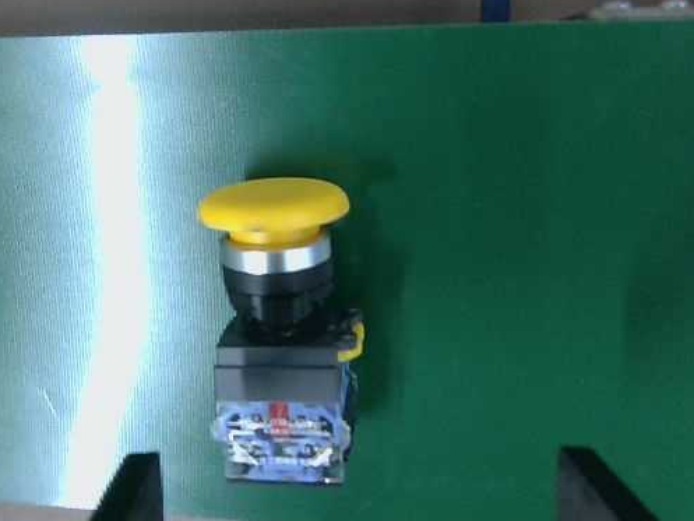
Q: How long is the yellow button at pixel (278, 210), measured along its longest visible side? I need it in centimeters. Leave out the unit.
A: 3.8
